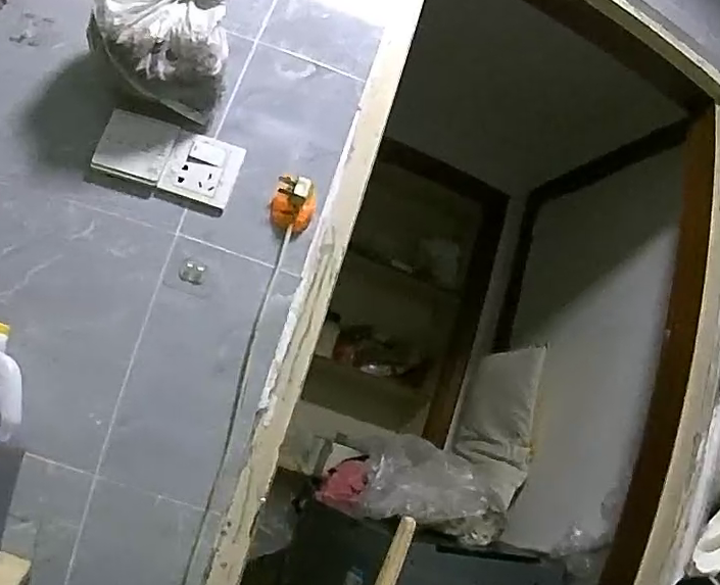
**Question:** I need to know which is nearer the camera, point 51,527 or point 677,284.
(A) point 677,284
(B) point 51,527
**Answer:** (B) point 51,527

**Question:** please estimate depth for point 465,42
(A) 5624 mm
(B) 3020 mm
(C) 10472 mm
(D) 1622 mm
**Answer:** (D) 1622 mm

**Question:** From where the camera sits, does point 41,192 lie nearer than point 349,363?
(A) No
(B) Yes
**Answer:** (B) Yes

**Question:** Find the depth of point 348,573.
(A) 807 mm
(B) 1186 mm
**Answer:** (B) 1186 mm

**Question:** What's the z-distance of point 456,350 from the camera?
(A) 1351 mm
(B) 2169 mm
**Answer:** (B) 2169 mm

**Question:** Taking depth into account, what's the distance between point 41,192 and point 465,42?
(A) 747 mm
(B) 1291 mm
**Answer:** (B) 1291 mm

